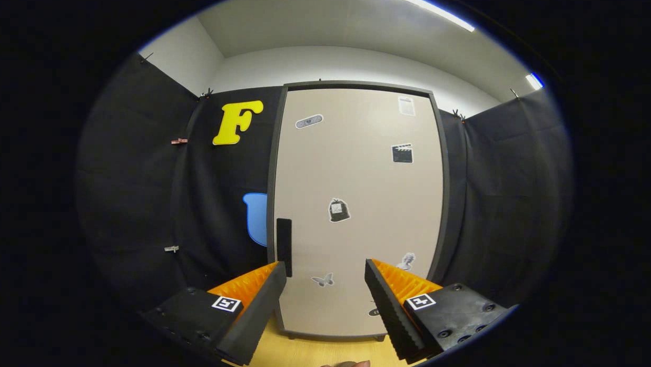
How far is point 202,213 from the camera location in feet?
2.362

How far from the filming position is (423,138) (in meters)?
0.354

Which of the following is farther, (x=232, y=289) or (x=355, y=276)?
(x=355, y=276)

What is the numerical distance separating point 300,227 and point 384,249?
0.201 meters

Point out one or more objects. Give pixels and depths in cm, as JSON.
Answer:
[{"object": "black vertical handle", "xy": [284, 239], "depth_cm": 36.8}, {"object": "shoe cabinet", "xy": [356, 203], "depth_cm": 36.0}]

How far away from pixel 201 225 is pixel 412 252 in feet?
3.136

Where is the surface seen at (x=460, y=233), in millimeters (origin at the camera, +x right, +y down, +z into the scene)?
(772, 328, 692)

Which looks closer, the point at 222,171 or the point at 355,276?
the point at 355,276

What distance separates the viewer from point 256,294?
88 millimetres

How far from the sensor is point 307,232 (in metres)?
0.365

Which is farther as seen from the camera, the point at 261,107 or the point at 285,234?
the point at 261,107

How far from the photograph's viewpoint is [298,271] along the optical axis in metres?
0.359

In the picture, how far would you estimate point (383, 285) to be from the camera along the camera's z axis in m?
0.102

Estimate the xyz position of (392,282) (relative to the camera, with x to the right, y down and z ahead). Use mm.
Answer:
(52, 89, 104)

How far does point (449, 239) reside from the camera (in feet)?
2.382

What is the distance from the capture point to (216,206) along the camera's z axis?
743 mm

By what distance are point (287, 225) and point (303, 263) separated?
0.114m

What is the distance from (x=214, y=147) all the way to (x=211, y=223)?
1.563 ft
